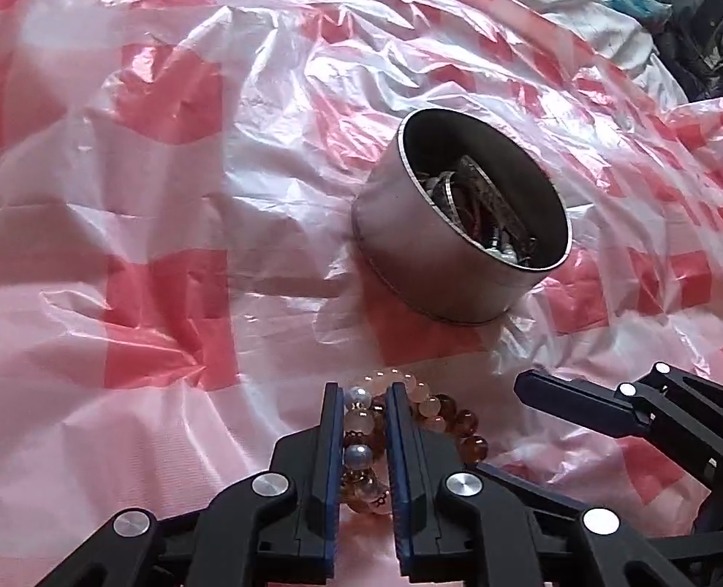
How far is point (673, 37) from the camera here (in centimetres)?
85.7

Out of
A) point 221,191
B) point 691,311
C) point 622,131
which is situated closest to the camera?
point 221,191

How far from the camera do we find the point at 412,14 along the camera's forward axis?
35.8 cm

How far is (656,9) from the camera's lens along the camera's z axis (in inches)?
32.76

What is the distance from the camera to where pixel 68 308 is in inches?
5.17

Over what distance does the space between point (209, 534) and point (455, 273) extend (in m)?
0.139

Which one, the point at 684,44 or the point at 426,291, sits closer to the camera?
the point at 426,291

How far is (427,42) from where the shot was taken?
363 mm

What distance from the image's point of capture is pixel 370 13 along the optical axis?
0.325 m

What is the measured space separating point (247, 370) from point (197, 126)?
11.2 cm

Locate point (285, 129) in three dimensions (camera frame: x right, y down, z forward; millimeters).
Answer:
(-37, -79, 207)

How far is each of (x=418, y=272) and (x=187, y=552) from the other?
0.469 feet

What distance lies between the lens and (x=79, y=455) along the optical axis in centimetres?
10.8

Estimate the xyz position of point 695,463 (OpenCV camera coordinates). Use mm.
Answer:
(132, 68, 133)

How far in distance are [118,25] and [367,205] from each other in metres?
0.162

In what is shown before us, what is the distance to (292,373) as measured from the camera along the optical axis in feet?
0.517

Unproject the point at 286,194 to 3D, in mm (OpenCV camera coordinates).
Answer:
(-33, -43, 191)

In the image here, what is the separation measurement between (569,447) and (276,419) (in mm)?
142

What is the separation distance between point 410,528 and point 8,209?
0.160m

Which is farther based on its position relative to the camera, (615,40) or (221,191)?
(615,40)

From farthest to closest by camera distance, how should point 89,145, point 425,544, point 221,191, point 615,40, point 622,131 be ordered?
point 615,40 > point 622,131 > point 221,191 > point 89,145 > point 425,544

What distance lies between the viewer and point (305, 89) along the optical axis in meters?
0.233

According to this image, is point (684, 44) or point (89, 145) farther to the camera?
point (684, 44)
